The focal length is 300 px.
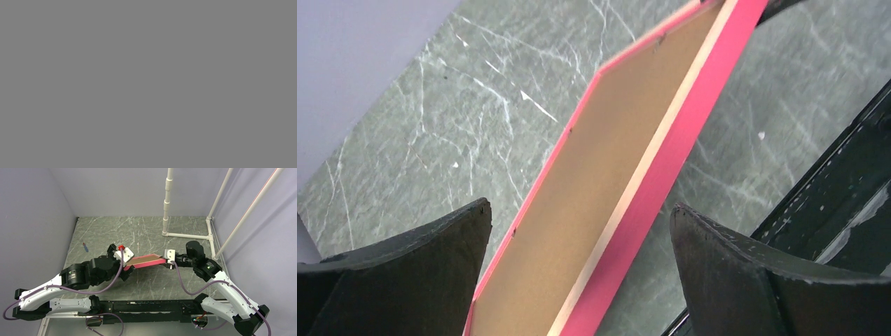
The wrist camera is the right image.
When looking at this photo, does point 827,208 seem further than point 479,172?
No

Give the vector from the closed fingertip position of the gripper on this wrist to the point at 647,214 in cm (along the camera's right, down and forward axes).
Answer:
(3.7, 0.9, 2.7)

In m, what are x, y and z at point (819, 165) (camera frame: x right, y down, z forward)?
(0.297, -0.006, 0.391)

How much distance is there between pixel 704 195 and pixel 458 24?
58.9 cm

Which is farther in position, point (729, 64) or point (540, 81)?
point (540, 81)

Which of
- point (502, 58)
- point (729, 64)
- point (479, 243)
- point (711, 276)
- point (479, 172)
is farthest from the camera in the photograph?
point (502, 58)

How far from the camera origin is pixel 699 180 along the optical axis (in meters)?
0.429

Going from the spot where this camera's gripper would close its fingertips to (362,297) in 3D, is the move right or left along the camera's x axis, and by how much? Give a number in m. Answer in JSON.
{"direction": "left", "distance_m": 0.044}

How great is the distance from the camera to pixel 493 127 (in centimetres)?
54.4

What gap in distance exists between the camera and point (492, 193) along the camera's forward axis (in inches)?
20.27

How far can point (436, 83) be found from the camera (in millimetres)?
606

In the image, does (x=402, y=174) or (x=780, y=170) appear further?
(x=402, y=174)

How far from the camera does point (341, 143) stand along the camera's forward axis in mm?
644

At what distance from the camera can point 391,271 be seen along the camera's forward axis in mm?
75

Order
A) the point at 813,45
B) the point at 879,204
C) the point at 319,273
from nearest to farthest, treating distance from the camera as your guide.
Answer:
the point at 319,273 < the point at 879,204 < the point at 813,45

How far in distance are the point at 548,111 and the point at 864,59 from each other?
0.460 meters

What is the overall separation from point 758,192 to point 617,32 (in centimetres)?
34.3

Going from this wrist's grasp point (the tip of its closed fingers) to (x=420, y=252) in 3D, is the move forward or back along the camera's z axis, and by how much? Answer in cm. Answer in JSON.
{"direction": "back", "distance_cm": 6.2}

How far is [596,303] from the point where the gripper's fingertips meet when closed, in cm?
6.3

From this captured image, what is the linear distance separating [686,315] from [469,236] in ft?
1.195

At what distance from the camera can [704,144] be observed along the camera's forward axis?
1.434ft

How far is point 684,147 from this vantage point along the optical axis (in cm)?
18.0

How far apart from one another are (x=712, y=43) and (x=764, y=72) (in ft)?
1.046

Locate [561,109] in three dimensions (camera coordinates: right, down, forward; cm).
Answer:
(-5.3, -10.4, 51.5)

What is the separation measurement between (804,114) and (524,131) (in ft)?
1.394

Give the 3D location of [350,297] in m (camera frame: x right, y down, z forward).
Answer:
(-0.051, 0.027, 0.062)

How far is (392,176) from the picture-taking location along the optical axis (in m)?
0.584
